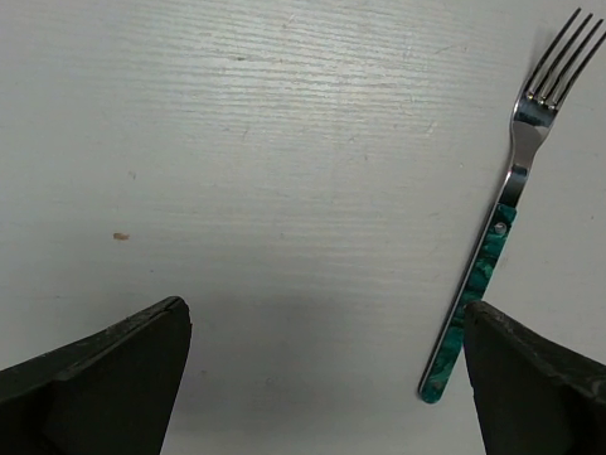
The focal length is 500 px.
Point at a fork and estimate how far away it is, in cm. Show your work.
Location: (543, 93)
Endpoints: (444, 322), (587, 15)
Apparent size = sqrt((587 - 444)**2 + (322 - 15)**2) = 339 px
Real size ~ 17.7 cm
Depth = focal length * real size / apparent size = 500 * 17.7 / 339 = 26.1 cm
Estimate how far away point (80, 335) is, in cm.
24.1
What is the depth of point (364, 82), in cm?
24.2
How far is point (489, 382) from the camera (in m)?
0.12
